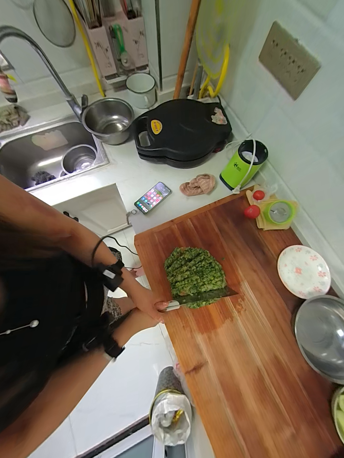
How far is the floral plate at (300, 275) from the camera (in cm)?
52.2
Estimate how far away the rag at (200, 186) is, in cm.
62.9
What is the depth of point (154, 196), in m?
0.628
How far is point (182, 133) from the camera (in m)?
0.605
